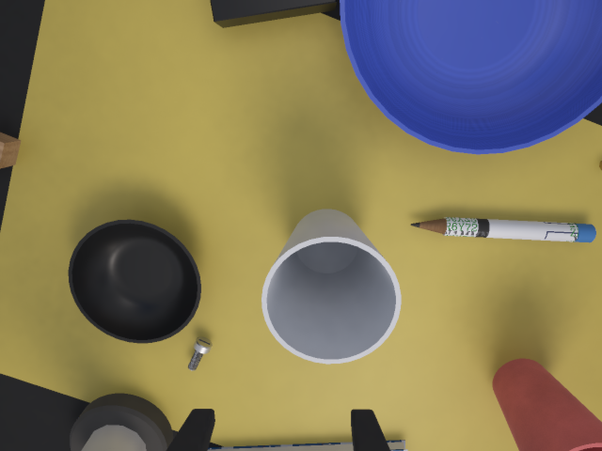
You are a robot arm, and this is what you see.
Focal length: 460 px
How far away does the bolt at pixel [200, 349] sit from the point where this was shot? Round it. 15 inches.
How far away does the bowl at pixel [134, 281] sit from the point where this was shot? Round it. 15 inches.
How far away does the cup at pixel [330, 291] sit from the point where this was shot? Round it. 14 inches.
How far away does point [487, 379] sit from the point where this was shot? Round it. 16 inches.
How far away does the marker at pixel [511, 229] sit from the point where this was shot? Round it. 14 inches.
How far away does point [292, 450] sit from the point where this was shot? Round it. 17 inches.
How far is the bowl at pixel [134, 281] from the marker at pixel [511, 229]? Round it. 12 inches.
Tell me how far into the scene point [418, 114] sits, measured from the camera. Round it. 13 inches.
